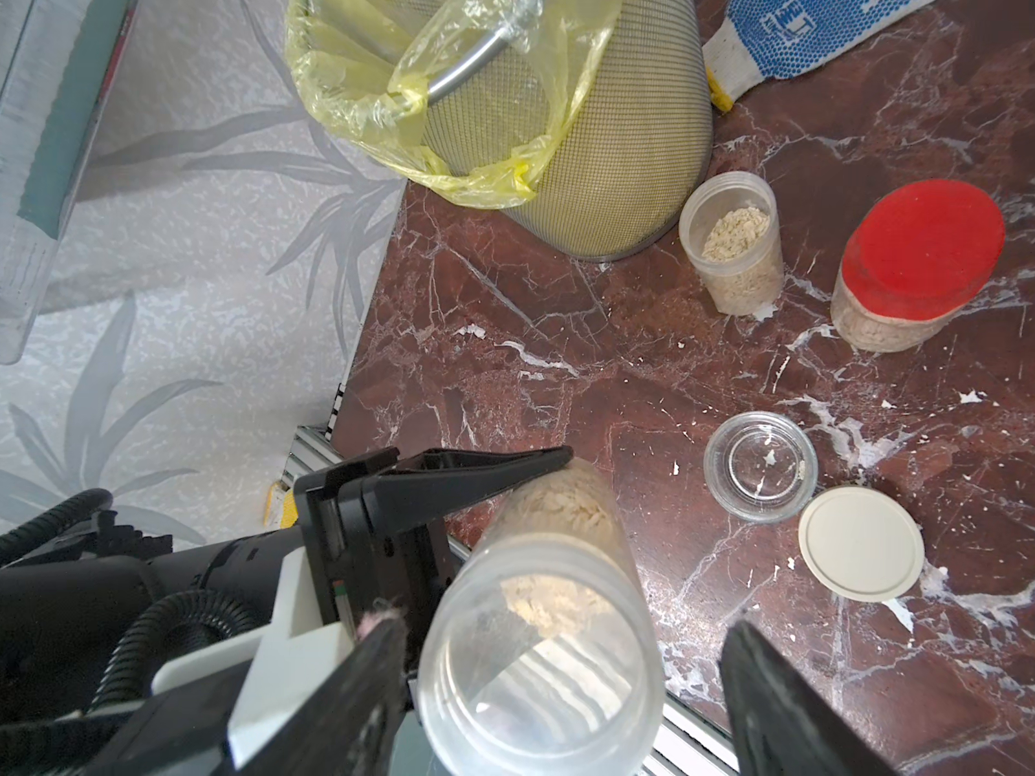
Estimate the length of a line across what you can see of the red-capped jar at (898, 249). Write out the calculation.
Real size ~ 7.1 cm
Edge pixels: (865, 216), (958, 309)
Size in the image = sqrt((958 - 865)**2 + (309 - 216)**2) = 132 px
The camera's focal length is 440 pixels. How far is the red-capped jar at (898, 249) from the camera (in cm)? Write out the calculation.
Distance = focal length * real size / size in the image = 440 * 7.1 / 132 = 23.7 cm
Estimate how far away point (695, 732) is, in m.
0.390
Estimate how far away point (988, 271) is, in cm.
23.3
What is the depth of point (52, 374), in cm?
48.7
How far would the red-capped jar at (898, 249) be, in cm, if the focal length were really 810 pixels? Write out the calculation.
Distance = focal length * real size / size in the image = 810 * 7.1 / 132 = 43.6 cm
